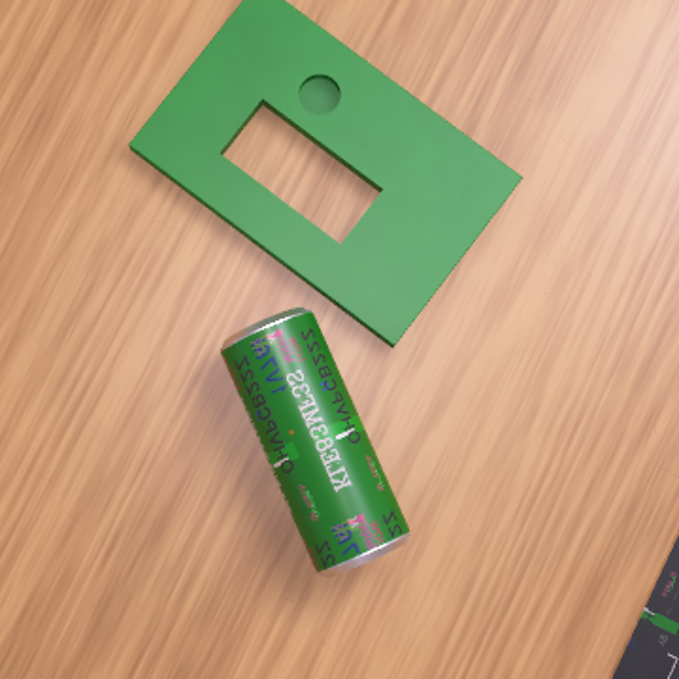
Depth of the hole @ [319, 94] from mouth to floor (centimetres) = 0.8 centimeters
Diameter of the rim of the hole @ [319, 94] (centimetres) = 2.3 centimeters
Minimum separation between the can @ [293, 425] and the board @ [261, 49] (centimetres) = 1.6 centimeters
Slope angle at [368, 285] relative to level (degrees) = 0°
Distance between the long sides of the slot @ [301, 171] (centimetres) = 3.8 centimeters
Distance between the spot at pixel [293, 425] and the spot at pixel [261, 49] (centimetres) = 21.1 centimeters
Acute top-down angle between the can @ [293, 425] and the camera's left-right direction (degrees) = 66°
